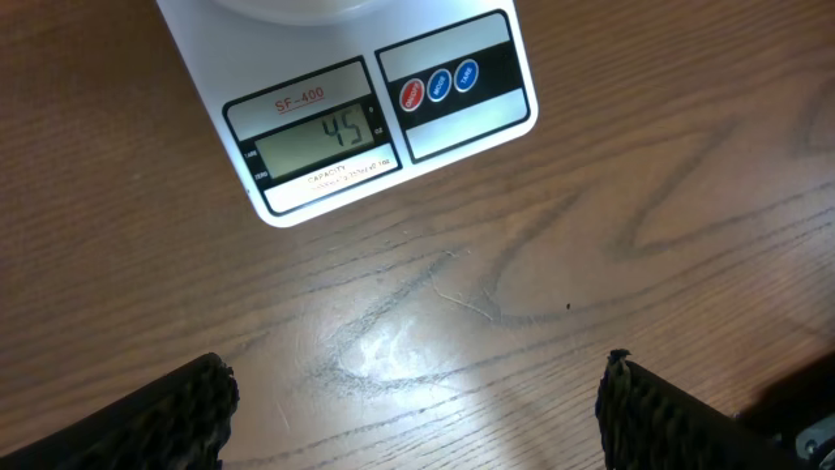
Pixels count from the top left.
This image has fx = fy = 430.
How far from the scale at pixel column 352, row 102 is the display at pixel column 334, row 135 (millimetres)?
About 17 millimetres
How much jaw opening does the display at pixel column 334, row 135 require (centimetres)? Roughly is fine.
About 2 centimetres
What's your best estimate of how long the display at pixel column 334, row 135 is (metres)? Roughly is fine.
About 0.05 metres
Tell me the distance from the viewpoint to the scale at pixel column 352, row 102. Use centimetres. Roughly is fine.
About 20 centimetres
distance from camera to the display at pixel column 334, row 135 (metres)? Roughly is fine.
About 0.20 metres
